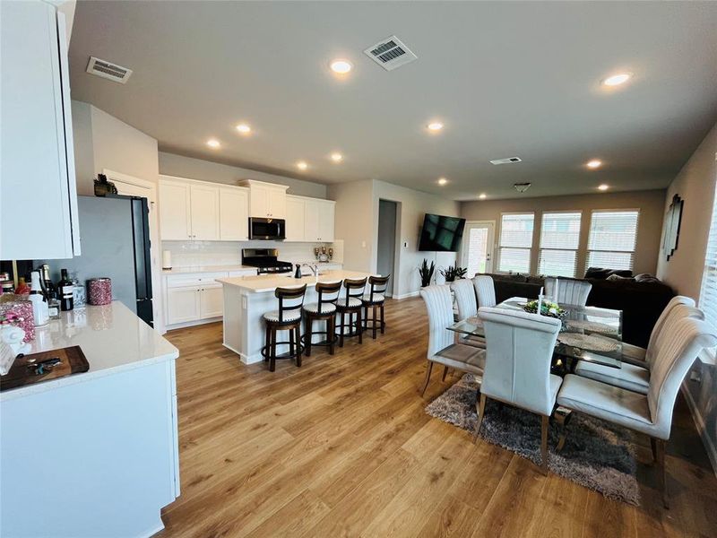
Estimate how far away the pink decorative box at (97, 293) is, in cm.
233.2
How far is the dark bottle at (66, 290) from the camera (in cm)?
215.4
